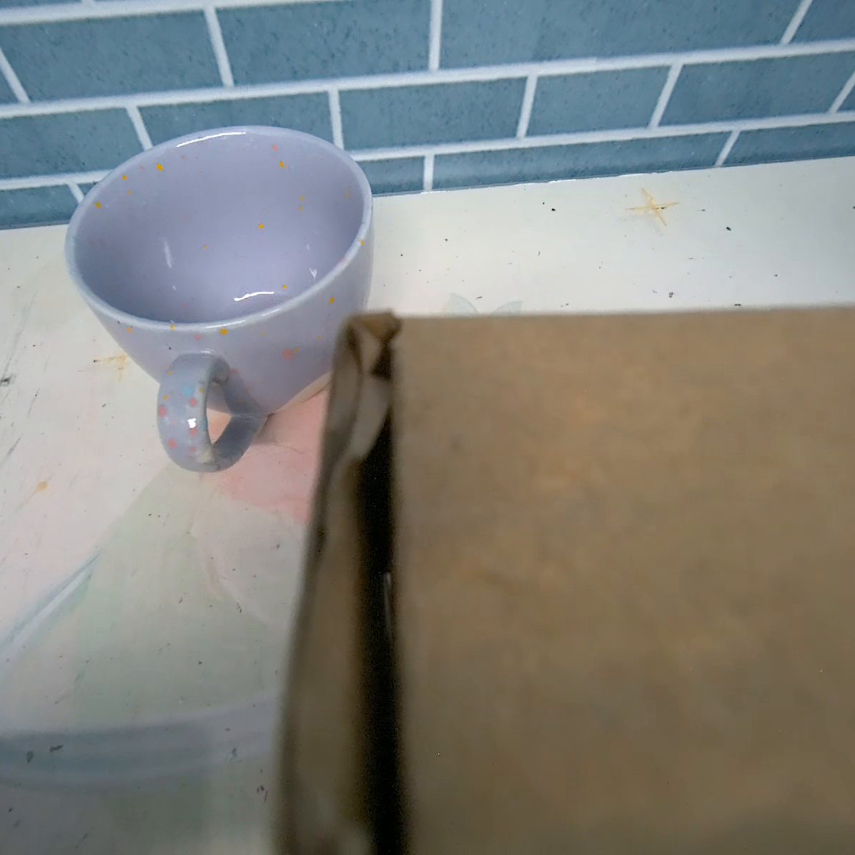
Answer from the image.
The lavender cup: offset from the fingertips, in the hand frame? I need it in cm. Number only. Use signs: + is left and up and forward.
(8, 7, 21)
